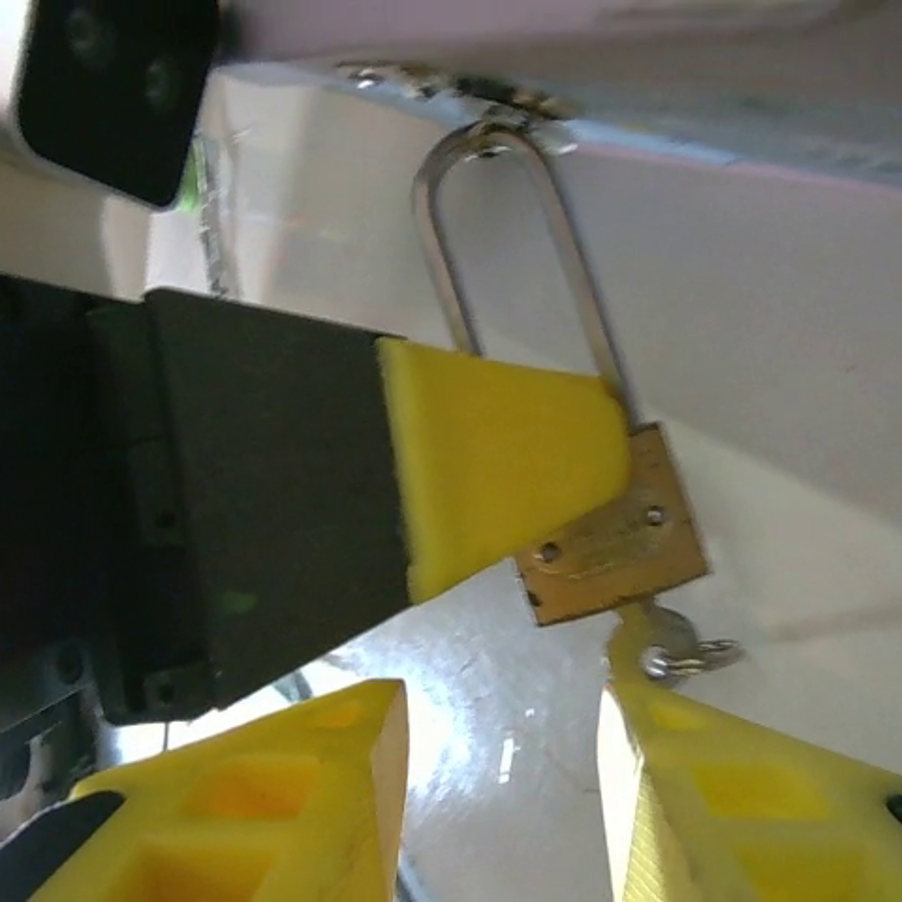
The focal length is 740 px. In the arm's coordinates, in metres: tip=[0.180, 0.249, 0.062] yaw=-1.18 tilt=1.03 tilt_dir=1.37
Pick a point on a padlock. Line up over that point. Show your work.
Padlock: at (621, 536)
Where the gripper would land: (758, 657)
Error right in the picture ≈ -0.005 m
Error up in the picture ≈ 0.022 m
Picture right, in the arm's axes = (cos(yaw), sin(yaw)) = (cos(-1.18), sin(-1.18)) = (0.381, -0.925)
Picture up, in the arm's axes = (-sin(yaw), cos(yaw)) = (0.925, 0.381)
Move = error right × picture right + error up × picture up = -0.005 × (0.381, -0.925) + 0.022 × (0.925, 0.381) = (0.018, 0.013) m
New position = tip + move = (0.180, 0.249) + (0.018, 0.013) = (0.198, 0.262) m
Distance to move = √(0.018² + 0.013²) = 0.022 m
Lined up before the move (within 0.02 m)? 0.022 ≥ 0.02, so no
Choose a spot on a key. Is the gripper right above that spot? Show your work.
Key: at (671, 653)
Where the gripper would land: (758, 657)
Error right in the picture ≈ -0.012 m
Error up in the picture ≈ 0.000 m
Picture right, in the arm's axes = (cos(yaw), sin(yaw)) = (cos(-1.18), sin(-1.18)) = (0.381, -0.925)
Picture up, in the arm's axes = (-sin(yaw), cos(yaw)) = (0.925, 0.381)
Move = error right × picture right + error up × picture up = -0.012 × (0.381, -0.925) + 0.000 × (0.925, 0.381) = (-0.005, 0.011) m
New position = tip + move = (0.180, 0.249) + (-0.005, 0.011) = (0.175, 0.260) m
Distance to move = √((-0.005)² + 0.011²) = 0.012 m
Lined up (within 0.02 m)? 0.012 < 0.02, so yes
